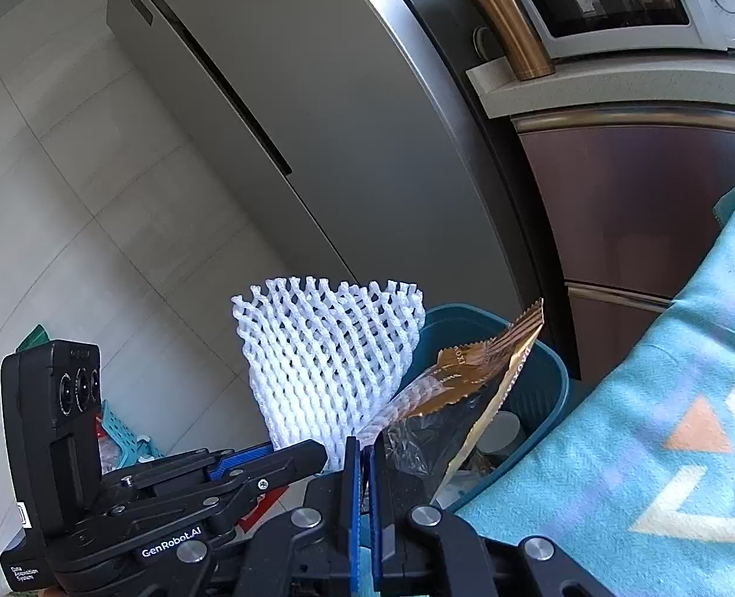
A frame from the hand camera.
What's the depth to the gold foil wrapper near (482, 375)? The camera is 11.0 cm from the gold foil wrapper near (482, 375).
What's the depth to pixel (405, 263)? The camera is 82.4 cm from pixel (405, 263).
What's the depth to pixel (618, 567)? The camera is 8.7 cm from pixel (618, 567).
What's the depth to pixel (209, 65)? The camera is 71.2 cm from pixel (209, 65).
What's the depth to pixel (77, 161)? The camera is 89.3 cm from pixel (77, 161).
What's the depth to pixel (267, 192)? The camera is 103.3 cm from pixel (267, 192).
